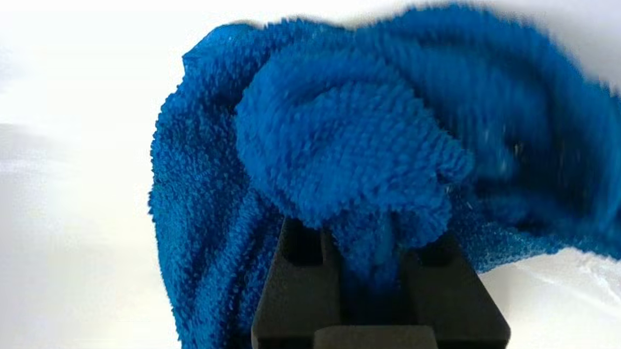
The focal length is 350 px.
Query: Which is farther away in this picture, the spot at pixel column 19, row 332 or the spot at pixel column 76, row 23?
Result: The spot at pixel column 19, row 332
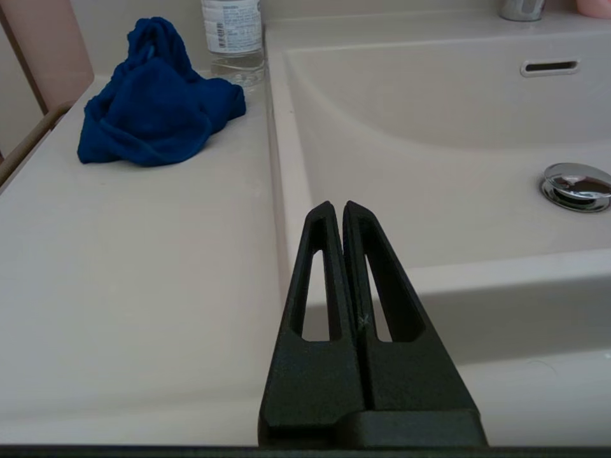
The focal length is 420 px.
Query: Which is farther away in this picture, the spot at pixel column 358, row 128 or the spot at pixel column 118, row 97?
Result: The spot at pixel column 358, row 128
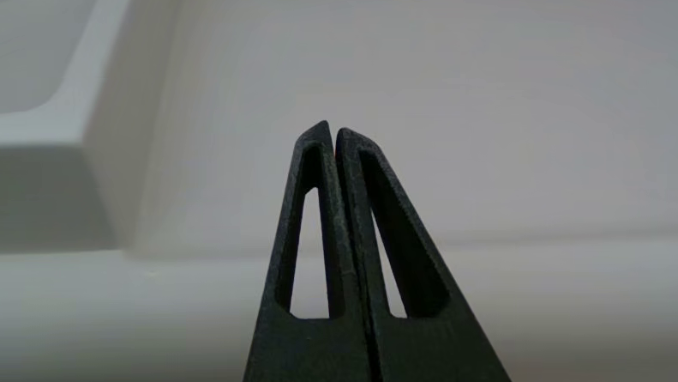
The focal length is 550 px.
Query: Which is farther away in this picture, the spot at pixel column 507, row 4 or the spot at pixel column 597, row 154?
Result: The spot at pixel column 507, row 4
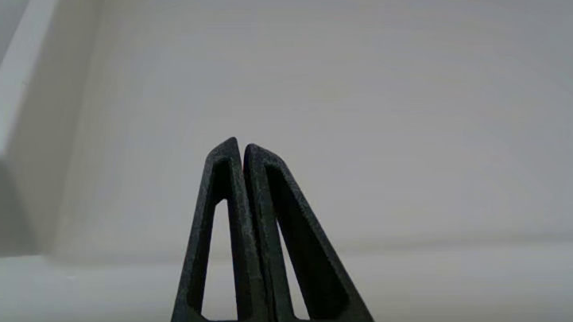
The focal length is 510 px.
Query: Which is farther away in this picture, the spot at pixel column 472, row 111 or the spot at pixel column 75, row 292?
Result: The spot at pixel column 472, row 111
